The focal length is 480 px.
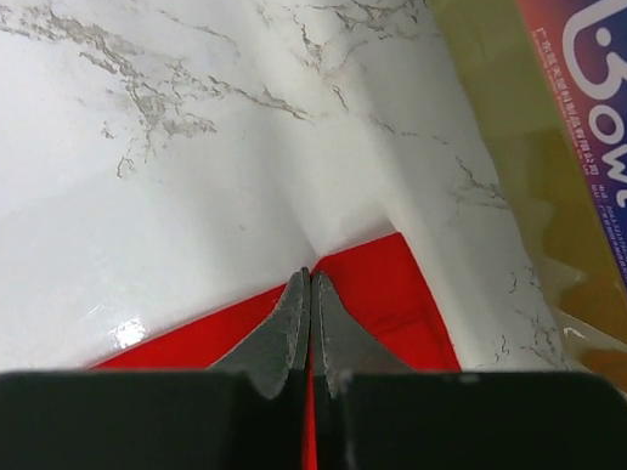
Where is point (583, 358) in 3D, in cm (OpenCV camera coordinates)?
(7.2, 3.3, 12.7)

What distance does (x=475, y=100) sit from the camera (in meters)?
0.119

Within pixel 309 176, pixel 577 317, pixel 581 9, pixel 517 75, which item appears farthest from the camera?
pixel 309 176

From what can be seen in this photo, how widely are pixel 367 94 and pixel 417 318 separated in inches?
2.96

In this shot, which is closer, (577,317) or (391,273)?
(577,317)

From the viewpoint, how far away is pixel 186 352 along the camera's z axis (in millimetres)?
154

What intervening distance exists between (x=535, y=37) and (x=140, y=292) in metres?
0.128

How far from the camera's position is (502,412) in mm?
33

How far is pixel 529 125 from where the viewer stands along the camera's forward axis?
0.324 ft

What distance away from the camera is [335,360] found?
82 mm

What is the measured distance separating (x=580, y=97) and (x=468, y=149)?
7.7 cm

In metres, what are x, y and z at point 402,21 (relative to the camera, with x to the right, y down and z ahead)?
(0.028, -0.068, 0.147)

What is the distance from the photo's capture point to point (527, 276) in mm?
162

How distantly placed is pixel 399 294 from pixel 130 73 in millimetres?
109

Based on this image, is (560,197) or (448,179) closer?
(560,197)

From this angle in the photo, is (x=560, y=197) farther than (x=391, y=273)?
No

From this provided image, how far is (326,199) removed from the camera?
0.500 feet

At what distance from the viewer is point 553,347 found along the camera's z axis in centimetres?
16.6

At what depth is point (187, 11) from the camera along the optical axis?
0.464ft

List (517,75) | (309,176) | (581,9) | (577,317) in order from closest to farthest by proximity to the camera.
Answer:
1. (581,9)
2. (517,75)
3. (577,317)
4. (309,176)

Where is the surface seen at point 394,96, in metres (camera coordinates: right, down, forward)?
(0.026, -0.044, 0.150)

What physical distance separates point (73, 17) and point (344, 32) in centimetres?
8.2
